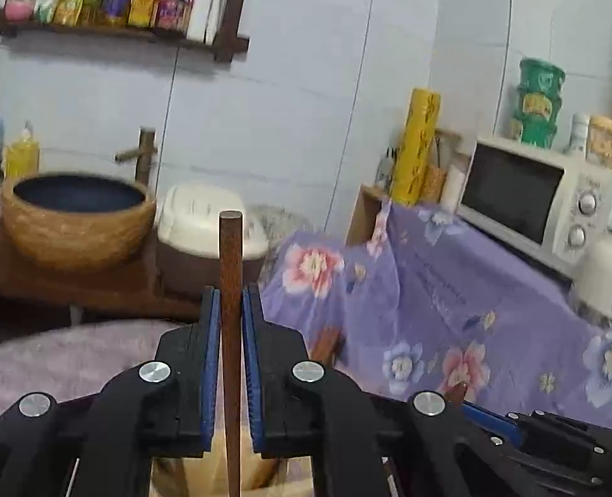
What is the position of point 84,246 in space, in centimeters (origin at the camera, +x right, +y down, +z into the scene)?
(-44.7, 0.6, 70.1)

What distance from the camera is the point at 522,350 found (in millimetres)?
700

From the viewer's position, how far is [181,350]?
9.3 cm

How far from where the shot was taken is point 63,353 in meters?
0.516

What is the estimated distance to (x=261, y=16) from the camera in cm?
102.3

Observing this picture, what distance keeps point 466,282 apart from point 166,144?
3.019 feet

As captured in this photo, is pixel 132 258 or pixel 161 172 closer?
pixel 132 258

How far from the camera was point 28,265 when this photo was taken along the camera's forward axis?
0.701 meters

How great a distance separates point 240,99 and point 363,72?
17.32 inches

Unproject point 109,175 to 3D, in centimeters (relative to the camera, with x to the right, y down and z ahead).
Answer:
(-53.8, -19.5, 96.2)

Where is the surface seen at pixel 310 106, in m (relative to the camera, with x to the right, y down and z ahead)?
(0.023, -0.454, 1.199)

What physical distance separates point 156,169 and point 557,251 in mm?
1117

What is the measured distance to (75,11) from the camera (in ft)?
2.448

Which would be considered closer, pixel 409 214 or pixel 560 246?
pixel 560 246

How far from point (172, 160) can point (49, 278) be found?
1.827 ft

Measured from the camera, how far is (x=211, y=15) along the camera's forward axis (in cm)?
91.4

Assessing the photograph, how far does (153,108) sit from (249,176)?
372mm

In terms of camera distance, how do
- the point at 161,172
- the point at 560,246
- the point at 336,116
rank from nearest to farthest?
the point at 560,246 < the point at 161,172 < the point at 336,116

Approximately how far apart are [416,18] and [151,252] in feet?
3.947

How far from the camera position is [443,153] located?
1164mm

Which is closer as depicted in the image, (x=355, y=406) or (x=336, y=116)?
(x=355, y=406)

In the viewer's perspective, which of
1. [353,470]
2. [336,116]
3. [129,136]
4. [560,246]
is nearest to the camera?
[353,470]

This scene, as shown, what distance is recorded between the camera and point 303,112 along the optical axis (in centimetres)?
119.8
